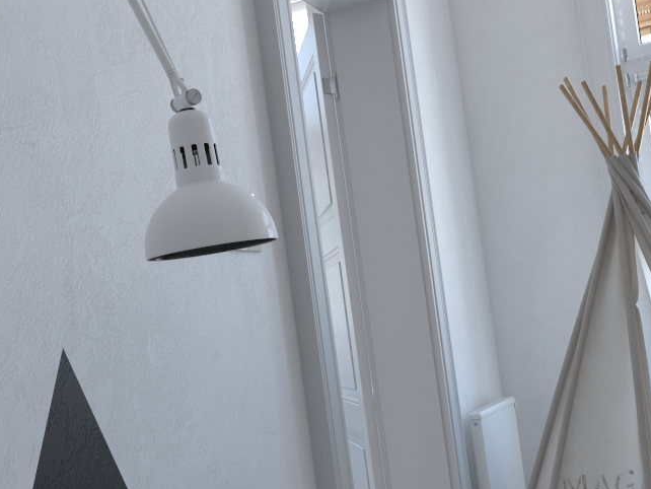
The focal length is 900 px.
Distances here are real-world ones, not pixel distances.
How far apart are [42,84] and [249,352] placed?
69 cm

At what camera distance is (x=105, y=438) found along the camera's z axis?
4.76 feet

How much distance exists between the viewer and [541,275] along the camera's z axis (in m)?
3.49

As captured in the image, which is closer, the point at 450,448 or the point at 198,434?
the point at 198,434

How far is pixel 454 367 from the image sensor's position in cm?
290

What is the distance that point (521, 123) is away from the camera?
3.55m

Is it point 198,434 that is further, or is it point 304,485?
point 304,485

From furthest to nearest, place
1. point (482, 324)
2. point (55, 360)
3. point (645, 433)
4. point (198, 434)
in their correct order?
point (482, 324)
point (645, 433)
point (198, 434)
point (55, 360)

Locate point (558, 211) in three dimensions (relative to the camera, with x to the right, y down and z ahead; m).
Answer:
(0.91, -0.13, 3.47)

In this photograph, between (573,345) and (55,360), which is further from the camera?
(573,345)

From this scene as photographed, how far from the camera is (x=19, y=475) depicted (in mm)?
1284

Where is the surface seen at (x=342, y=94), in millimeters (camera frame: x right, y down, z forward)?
(57, -488, 2989)

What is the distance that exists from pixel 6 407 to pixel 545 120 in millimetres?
2676

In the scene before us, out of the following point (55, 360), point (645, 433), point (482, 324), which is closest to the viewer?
point (55, 360)

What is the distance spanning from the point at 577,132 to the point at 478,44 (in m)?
0.55

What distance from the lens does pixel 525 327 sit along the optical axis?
3507 millimetres

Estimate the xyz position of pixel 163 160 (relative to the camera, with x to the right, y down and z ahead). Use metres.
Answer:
(-0.30, -0.16, 1.73)

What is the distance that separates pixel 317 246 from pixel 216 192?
0.83 m

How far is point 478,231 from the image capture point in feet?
11.7

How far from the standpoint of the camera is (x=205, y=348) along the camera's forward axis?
174cm

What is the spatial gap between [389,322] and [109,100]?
148 cm

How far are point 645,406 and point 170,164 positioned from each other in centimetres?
148

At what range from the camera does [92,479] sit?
1410mm
